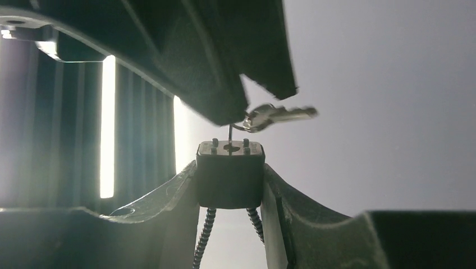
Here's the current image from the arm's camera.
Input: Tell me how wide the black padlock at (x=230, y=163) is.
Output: Somewhere near 33 millimetres.
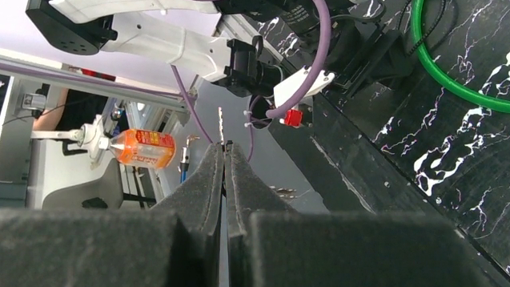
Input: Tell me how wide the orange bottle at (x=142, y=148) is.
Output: Somewhere near 98 millimetres.
